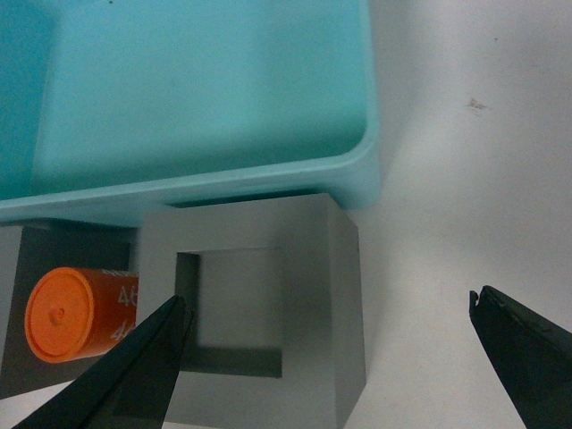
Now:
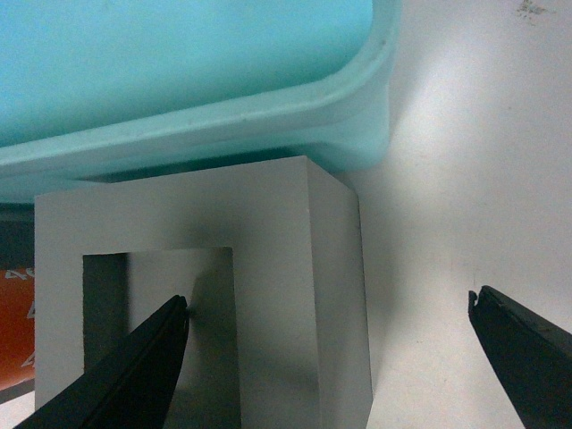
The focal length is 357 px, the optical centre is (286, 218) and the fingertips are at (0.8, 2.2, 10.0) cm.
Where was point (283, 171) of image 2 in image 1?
[315, 202]
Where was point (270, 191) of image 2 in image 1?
[306, 215]
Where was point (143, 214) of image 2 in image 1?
[221, 226]
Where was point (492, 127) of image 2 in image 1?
[452, 182]
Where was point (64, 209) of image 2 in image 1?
[167, 221]
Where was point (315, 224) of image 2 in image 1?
[333, 237]
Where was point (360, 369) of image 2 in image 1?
[357, 350]
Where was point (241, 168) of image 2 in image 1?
[290, 199]
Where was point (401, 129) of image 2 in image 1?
[388, 181]
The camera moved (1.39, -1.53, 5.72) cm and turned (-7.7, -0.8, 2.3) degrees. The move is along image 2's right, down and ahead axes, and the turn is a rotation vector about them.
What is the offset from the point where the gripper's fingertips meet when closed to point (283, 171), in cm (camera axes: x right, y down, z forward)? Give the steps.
In image 1: (315, 202)
Lens distortion: small
Corrected for the turn = (315, 202) rotated by (7.7, 0.8, -2.3) degrees = (319, 152)
Parallax in x = 319 - 283 = 36 px
Pixels from centre = 319 - 286 = 33 px
Depth = (focal length × move right - pixels from centre × move ahead) / parallax = (357 × 1.39 - 33 × 5.72) / 36 = (496.23 - 188.76) / 36 = 307.47 / 36 = 8.5 cm
Right of the camera = (x - centre x) × depth / focal length = (283 - 286) × 8.5 / 357 = -0.1 cm
Down from the camera = (y - centre y) × depth / focal length = (171 - 218) × 8.5 / 357 = -1.1 cm
From the fingertips = (right, down, depth) - fingertips = (-0.1, -1.1, 8.5) - (0.8, 2.2, 10.0) = (-0.9, -3.3, -1.5) cm
Between the fingers? no
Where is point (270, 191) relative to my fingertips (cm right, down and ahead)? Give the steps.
In image 1: (306, 215)
Lens distortion: small
Corrected for the turn = (306, 215) rotated by (7.7, 0.8, -2.3) degrees = (310, 166)
Parallax in x = 310 - 270 = 40 px
Pixels from centre = 310 - 286 = 24 px
Depth = (focal length × move right - pixels from centre × move ahead) / parallax = (357 × 1.39 - 24 × 5.72) / 40 = (496.23 - 137.28) / 40 = 358.95 / 40 = 9.0 cm
Right of the camera = (x - centre x) × depth / focal length = (270 - 286) × 9.0 / 357 = -0.4 cm
Down from the camera = (y - centre y) × depth / focal length = (191 - 218) × 9.0 / 357 = -0.7 cm
From the fingertips = (right, down, depth) - fingertips = (-0.4, -0.7, 9.0) - (0.8, 2.2, 10.0) = (-1.2, -2.9, -1.0) cm
Between the fingers? no
